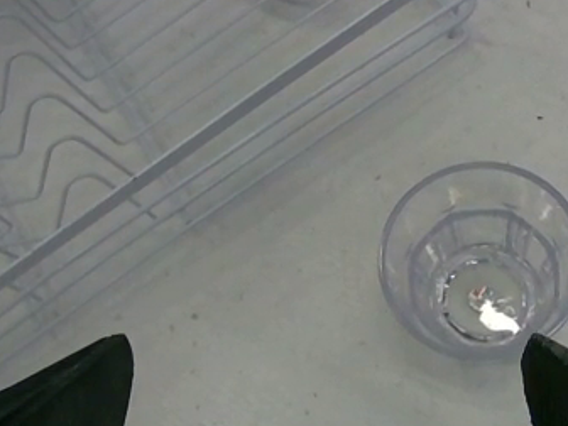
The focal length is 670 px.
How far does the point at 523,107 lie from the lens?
0.369 meters

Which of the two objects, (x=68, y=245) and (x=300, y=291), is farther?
(x=68, y=245)

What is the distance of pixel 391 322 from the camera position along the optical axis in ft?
1.158

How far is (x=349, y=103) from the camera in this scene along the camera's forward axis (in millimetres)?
403

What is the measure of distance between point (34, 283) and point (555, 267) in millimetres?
313

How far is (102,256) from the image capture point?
1.382 ft

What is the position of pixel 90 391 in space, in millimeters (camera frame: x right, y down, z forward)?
(-36, 34, 126)

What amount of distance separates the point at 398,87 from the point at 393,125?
25 millimetres

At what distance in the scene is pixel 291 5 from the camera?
440 millimetres

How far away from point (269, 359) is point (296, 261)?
57 mm

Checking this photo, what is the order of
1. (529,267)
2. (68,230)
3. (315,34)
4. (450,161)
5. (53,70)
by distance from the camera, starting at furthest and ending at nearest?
(53,70) > (315,34) > (450,161) > (529,267) > (68,230)

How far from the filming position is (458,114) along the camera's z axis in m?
0.379

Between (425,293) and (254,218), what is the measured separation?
0.364ft

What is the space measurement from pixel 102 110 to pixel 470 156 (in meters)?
0.246

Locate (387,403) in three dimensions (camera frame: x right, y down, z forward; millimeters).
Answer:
(54, 99, 339)

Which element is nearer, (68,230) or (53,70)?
(68,230)

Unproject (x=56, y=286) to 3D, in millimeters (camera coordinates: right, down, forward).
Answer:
(-142, 46, 424)

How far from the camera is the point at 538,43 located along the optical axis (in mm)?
378

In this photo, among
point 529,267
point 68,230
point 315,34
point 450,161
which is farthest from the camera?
point 315,34

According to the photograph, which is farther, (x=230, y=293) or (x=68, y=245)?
(x=68, y=245)

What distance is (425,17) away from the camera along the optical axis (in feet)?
1.336

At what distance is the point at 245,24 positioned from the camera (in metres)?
0.446

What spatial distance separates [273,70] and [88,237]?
15.7cm
